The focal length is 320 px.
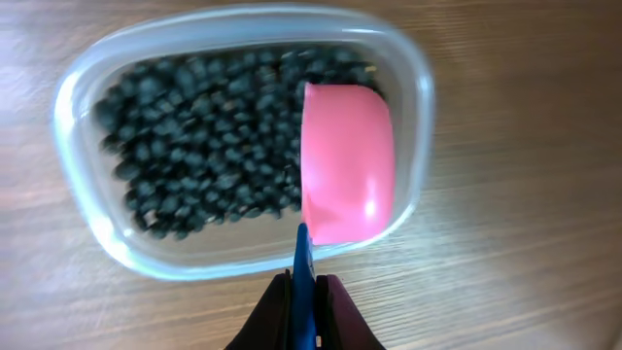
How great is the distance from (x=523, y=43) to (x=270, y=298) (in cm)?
25.7

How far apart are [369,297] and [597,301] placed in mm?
322

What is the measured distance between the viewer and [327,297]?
77 mm

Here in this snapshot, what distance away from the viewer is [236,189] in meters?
0.17

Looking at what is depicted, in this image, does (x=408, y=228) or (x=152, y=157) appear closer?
(x=152, y=157)

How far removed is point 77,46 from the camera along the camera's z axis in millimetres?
169

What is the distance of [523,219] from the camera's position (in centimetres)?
30.4

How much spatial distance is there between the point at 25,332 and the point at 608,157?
1.696 ft

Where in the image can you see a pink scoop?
(348, 160)

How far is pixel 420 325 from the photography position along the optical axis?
33.7cm

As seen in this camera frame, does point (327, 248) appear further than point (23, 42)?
Yes

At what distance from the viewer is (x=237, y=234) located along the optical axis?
24.0cm

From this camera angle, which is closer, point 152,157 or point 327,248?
point 152,157

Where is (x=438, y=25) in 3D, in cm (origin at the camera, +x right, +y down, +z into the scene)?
(8.7, -9.9, 20.8)

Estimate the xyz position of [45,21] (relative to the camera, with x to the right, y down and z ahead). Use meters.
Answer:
(-0.136, -0.079, 0.162)

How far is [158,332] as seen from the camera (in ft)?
0.86

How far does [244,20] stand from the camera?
0.12m

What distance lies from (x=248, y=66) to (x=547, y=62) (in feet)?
0.76
